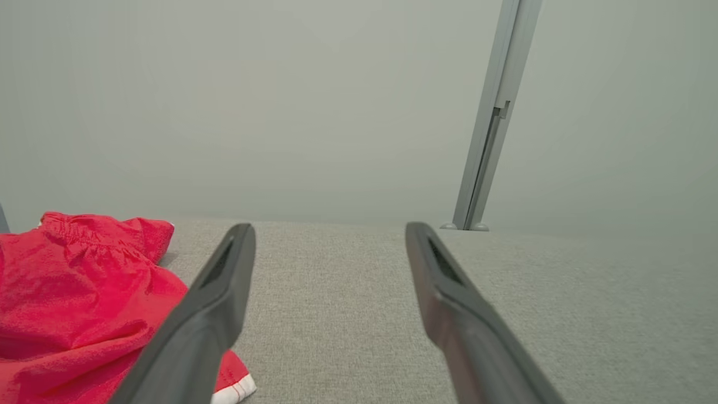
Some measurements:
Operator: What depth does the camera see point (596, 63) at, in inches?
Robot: 28.3 inches
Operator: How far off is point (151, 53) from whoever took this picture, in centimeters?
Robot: 63.0 centimeters
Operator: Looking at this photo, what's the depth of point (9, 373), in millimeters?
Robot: 194 millimeters
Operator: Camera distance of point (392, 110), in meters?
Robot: 0.716 meters
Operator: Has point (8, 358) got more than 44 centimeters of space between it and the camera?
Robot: No
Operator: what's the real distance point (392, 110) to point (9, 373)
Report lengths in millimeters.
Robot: 637 millimeters
